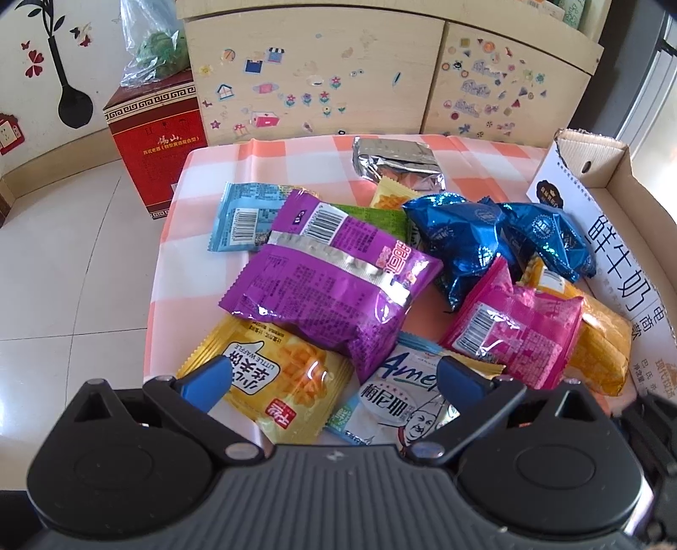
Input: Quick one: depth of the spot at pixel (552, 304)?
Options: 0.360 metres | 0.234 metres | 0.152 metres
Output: 0.152 metres
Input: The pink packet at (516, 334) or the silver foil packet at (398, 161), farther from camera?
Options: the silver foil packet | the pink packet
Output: the silver foil packet
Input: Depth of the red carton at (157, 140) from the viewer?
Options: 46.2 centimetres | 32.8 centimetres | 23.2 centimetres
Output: 46.2 centimetres
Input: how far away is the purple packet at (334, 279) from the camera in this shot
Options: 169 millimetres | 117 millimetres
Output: 169 millimetres
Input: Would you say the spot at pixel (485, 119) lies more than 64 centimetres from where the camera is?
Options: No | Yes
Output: No
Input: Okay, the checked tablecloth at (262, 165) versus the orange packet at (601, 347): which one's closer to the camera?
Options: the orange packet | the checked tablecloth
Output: the orange packet
